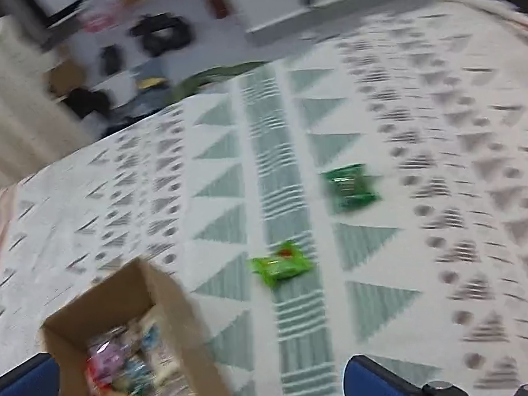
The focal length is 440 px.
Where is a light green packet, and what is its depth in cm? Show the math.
Location: (280, 264)
Endpoints: (258, 275), (303, 253)
Apparent span = sqrt((303 - 258)^2 + (275 - 253)^2) = 50 px
True span ≈ 5.4 cm
Depth = focal length * true span / apparent span = 440 * 5.4 / 50 = 47.5 cm
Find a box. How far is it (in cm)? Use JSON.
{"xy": [169, 310], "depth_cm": 40.9}
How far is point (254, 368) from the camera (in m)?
0.426
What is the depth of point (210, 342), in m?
0.465
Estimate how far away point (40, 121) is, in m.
1.016
